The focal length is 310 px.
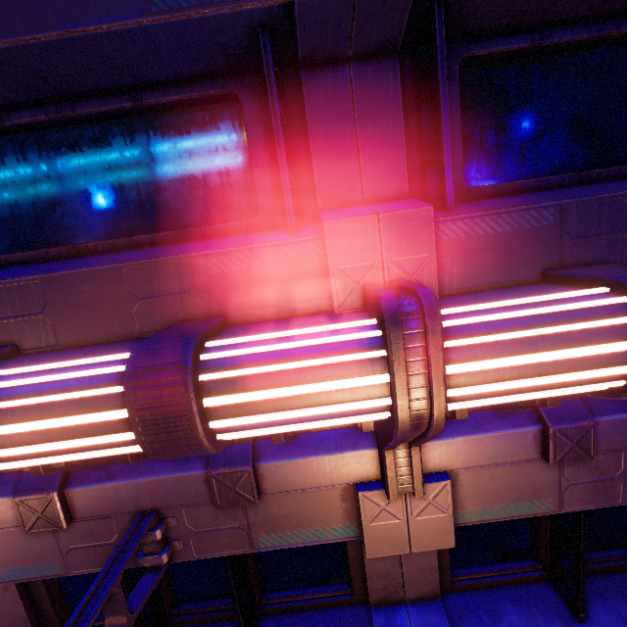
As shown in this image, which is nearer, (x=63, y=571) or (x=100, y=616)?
(x=63, y=571)

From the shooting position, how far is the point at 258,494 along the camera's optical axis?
9.77 ft

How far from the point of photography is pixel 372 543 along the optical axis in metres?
3.01

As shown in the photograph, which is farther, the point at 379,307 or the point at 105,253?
the point at 105,253

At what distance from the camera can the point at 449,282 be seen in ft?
8.84

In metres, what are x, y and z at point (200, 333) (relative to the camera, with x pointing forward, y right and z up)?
(2.12, -0.76, -0.14)

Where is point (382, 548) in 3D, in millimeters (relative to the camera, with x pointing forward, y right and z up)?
(3023, 666, -2263)

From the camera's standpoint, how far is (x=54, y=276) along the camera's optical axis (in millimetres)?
2648

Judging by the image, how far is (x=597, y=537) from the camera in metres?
4.03

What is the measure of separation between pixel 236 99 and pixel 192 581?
225 inches

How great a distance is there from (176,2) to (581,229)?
142 inches

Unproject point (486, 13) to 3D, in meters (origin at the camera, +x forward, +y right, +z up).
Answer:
(2.61, 1.44, 2.50)

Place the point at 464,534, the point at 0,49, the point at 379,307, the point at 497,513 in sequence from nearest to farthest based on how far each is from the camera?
the point at 379,307
the point at 0,49
the point at 497,513
the point at 464,534

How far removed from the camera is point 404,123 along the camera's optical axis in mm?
2949

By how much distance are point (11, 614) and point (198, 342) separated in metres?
4.84

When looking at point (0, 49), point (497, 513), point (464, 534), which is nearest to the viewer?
point (0, 49)

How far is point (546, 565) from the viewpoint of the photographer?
12.8ft

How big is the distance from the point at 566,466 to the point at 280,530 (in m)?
2.86

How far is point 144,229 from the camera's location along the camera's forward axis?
10.7ft

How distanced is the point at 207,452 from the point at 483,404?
1.91 meters

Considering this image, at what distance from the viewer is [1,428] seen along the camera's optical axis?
1964 mm

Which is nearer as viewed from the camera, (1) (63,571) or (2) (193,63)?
(2) (193,63)

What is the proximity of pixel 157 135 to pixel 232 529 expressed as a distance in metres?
3.99
